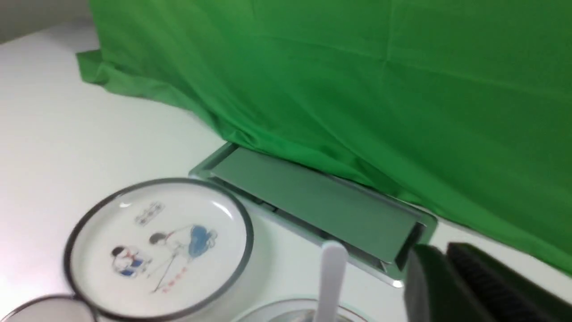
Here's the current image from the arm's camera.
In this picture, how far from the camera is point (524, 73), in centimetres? That's 35.5 cm.
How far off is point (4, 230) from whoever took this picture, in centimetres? Somewhere near 44.9 cm.
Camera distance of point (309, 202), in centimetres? 48.7 cm.
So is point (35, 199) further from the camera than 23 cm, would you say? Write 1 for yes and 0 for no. 1
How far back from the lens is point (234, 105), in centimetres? Roughly 58.0 cm from the viewpoint.
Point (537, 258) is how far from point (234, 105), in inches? Approximately 16.5 in.
